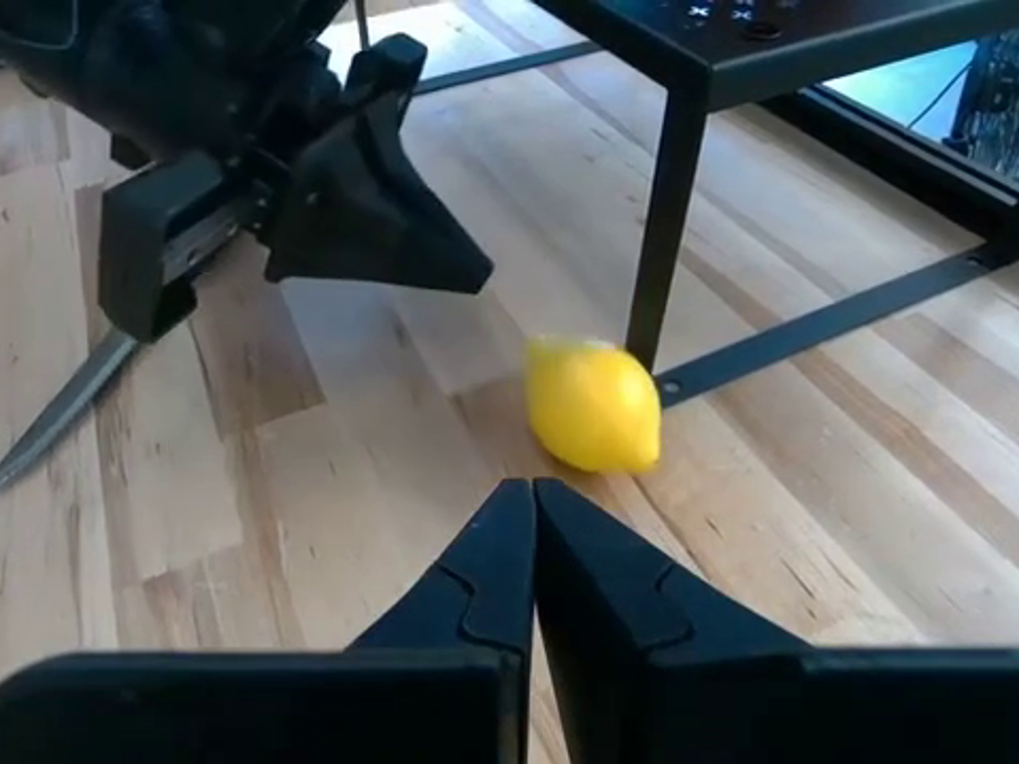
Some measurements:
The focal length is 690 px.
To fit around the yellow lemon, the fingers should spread 1.8 in.
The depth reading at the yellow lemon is 9.2 in.
